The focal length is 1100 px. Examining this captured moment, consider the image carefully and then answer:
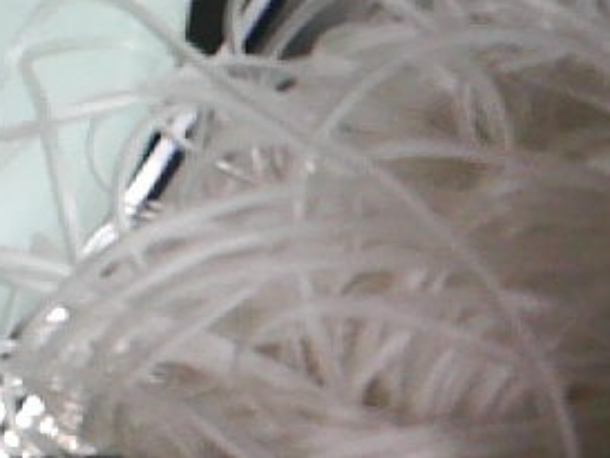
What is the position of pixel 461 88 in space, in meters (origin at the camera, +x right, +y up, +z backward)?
(0.017, 0.015, -0.119)

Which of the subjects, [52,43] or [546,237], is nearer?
[546,237]

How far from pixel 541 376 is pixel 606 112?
36 millimetres

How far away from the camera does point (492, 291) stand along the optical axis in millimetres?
101

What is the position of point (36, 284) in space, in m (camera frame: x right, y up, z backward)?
(-0.044, -0.009, -0.187)

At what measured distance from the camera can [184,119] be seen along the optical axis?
18.3cm

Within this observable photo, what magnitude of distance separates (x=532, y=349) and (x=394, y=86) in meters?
0.037

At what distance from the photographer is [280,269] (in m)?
0.106

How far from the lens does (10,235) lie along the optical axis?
0.630 feet

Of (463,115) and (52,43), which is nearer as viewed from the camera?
(463,115)

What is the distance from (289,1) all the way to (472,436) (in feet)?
0.359

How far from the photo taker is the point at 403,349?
10.2 centimetres

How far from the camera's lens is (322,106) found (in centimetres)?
12.1

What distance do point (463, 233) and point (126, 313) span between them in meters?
0.034

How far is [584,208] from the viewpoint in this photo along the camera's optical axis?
108mm

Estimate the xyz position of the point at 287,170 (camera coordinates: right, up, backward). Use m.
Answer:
(-0.002, 0.006, -0.119)

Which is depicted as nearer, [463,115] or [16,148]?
[463,115]

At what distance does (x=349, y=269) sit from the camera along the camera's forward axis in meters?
0.105

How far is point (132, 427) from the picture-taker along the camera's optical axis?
0.102 meters
